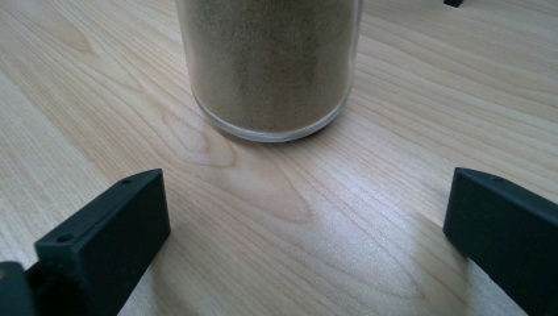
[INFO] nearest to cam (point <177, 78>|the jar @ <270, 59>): the jar @ <270, 59>
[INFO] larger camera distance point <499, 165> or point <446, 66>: point <446, 66>
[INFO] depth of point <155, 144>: 4.1 inches
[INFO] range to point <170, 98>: 4.7 inches
